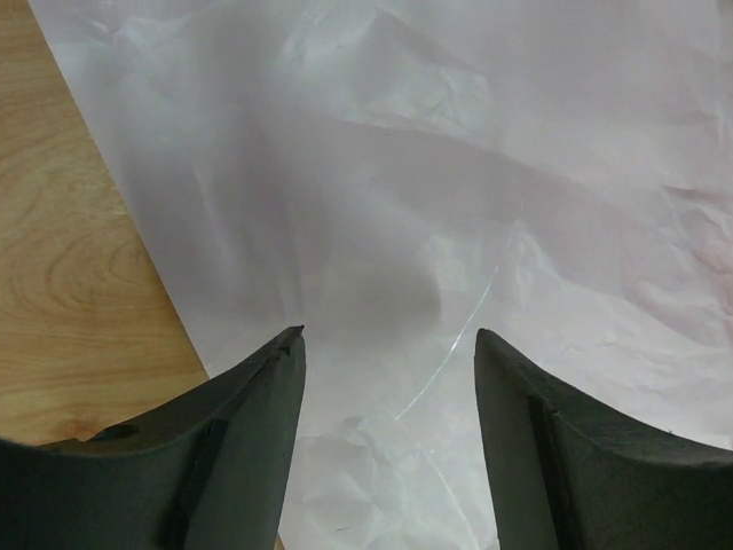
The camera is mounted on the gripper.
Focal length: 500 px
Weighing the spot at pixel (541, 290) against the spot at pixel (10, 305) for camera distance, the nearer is the spot at pixel (10, 305).
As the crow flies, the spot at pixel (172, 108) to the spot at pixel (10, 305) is 68 mm.
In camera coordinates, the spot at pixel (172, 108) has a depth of 129 mm.
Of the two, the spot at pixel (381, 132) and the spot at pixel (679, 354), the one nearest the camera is the spot at pixel (381, 132).
